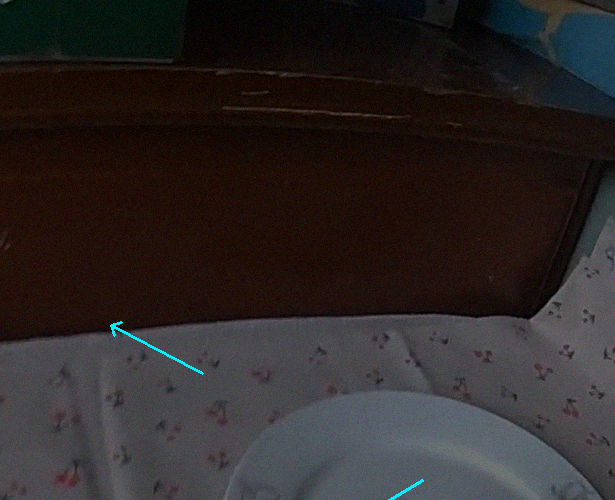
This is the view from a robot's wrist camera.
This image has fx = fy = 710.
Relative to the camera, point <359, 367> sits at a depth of 420 mm.
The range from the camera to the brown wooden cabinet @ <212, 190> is 376 mm.
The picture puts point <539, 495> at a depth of 341 mm.
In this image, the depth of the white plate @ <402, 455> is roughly 355 mm.
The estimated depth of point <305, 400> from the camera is 387 mm.
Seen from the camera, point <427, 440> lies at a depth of 364 mm.
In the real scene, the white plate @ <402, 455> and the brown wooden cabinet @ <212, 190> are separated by 172 mm, point to point.
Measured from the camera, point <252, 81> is 334 mm away.
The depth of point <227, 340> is 413 mm.
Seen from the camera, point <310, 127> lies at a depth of 372 mm.
